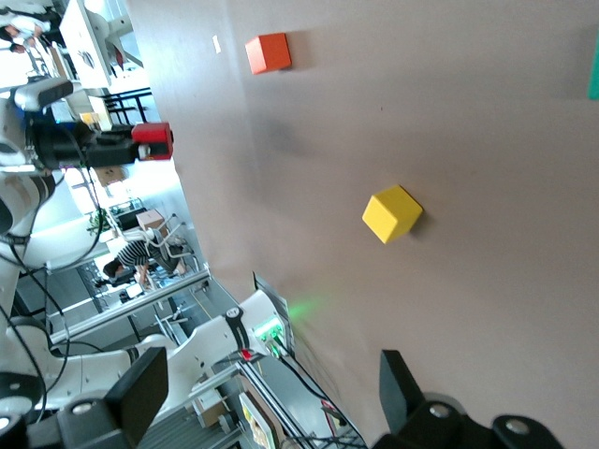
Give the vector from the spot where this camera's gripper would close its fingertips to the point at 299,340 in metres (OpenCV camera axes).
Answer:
(0.005, 0.251, 0.815)

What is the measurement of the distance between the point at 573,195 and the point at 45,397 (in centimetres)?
93.8

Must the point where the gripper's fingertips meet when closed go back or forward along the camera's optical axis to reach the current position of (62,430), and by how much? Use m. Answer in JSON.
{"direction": "back", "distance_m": 0.067}

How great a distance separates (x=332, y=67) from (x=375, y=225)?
0.229m

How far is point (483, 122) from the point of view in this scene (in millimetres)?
356

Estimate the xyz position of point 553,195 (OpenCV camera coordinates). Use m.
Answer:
(0.229, -0.028, 0.327)

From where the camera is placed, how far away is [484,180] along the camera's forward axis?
378mm

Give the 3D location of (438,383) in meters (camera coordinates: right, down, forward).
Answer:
(0.213, 0.245, 0.560)

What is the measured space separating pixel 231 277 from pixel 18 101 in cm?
93.4

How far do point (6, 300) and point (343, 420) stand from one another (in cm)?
79.2

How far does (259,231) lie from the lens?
36.91 inches

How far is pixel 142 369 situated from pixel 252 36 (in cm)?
64.7

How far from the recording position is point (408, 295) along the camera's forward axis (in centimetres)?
54.2

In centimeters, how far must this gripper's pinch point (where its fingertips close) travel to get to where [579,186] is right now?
30.2

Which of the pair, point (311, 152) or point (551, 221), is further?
point (311, 152)

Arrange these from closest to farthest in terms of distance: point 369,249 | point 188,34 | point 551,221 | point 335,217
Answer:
1. point 551,221
2. point 369,249
3. point 335,217
4. point 188,34

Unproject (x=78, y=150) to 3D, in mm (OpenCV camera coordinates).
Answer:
(-315, -107, 506)

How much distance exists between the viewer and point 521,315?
1.309 ft

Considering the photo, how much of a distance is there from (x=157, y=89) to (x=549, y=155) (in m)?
1.246

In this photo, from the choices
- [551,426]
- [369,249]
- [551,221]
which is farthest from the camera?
[369,249]

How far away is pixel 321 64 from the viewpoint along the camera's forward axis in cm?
51.8

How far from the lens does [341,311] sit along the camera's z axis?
0.731 m

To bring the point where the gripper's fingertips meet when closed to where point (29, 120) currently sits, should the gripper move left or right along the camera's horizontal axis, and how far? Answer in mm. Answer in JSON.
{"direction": "left", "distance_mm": 361}

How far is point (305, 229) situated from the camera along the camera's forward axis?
73.3cm

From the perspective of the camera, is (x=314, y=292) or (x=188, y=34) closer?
(x=314, y=292)

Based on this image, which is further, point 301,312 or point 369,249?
point 301,312

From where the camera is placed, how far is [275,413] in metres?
1.552
